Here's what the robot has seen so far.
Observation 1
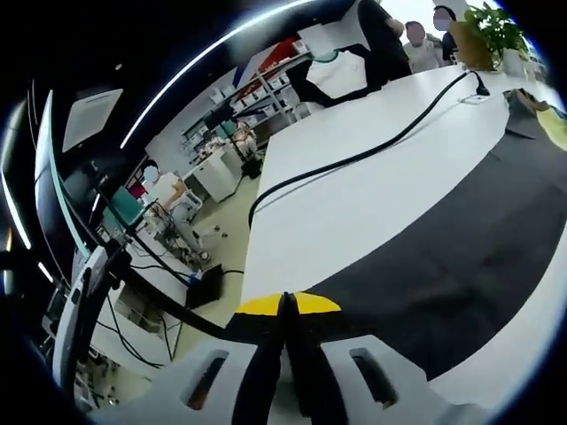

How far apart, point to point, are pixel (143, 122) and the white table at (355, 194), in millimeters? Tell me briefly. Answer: About 5618 mm apart.
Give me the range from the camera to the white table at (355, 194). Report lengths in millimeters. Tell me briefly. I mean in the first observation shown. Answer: Its depth is about 173 mm.
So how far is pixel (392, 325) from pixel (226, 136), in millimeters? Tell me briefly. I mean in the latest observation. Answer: ~3610 mm
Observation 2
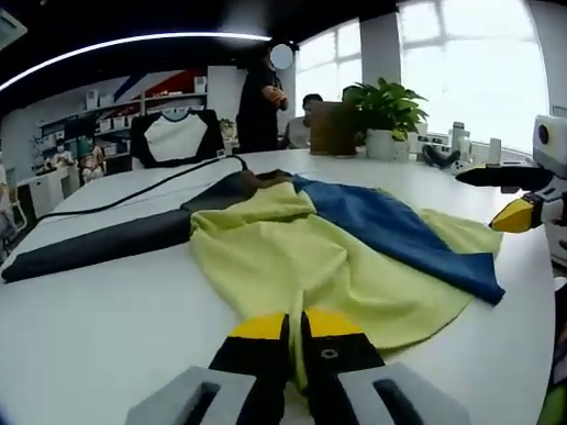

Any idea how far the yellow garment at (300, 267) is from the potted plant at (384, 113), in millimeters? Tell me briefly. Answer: They're about 868 mm apart.
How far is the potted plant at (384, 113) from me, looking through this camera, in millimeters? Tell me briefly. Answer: About 803 mm.
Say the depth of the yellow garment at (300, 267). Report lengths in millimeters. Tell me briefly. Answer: Close to 160 mm.
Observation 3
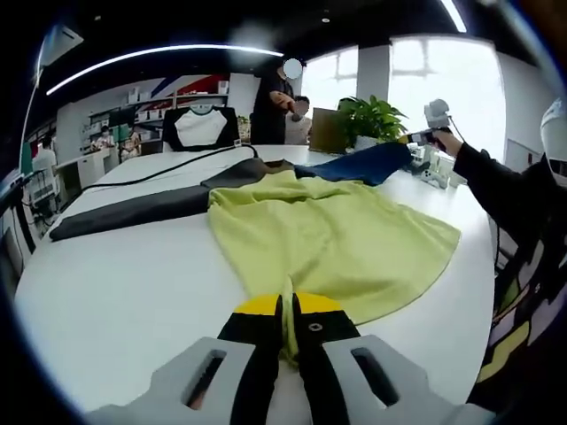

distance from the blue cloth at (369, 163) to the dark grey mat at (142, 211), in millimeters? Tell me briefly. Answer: It's about 499 mm.
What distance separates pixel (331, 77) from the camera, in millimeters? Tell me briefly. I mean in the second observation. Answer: About 3182 mm from the camera.
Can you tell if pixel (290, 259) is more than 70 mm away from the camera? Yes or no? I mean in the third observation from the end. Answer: yes
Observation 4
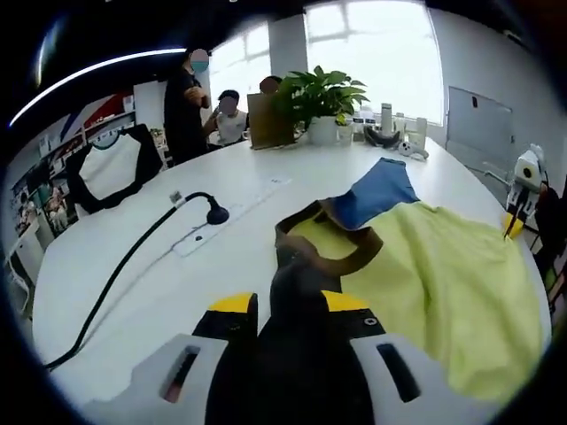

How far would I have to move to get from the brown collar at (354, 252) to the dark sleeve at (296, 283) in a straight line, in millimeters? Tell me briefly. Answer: The distance is about 72 mm.
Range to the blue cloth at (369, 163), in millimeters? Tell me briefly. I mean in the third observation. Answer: Around 449 mm.
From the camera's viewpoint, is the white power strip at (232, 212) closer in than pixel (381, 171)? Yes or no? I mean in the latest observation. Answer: yes
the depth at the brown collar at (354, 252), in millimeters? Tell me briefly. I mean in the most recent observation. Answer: I'd say 174 mm.
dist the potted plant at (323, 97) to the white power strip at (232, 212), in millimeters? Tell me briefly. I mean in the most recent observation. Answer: They're about 613 mm apart.
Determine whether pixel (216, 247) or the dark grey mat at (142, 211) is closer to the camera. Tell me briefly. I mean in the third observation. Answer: Closer: pixel (216, 247)
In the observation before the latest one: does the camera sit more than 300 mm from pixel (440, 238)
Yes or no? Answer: no
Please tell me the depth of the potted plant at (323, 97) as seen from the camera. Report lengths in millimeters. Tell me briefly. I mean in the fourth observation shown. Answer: Close to 644 mm.
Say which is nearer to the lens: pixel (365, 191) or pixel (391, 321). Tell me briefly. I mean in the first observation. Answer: Pixel (391, 321) is closer to the camera.
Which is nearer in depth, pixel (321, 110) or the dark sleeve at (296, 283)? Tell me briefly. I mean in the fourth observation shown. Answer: Closer: the dark sleeve at (296, 283)
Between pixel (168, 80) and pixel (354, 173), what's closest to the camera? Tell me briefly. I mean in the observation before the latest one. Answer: Pixel (354, 173) is closer.
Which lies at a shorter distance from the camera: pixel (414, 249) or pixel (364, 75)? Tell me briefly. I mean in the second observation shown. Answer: Should be pixel (414, 249).
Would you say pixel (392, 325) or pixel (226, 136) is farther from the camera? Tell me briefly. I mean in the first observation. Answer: It would be pixel (226, 136).
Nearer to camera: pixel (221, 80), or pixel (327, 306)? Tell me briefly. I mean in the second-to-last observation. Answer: Pixel (327, 306) is in front.
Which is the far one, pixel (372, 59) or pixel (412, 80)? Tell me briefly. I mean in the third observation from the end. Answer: Pixel (372, 59) is farther.
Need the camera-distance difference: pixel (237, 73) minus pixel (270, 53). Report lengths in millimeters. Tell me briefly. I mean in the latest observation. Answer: Pixel (237, 73) is farther by 555 mm.
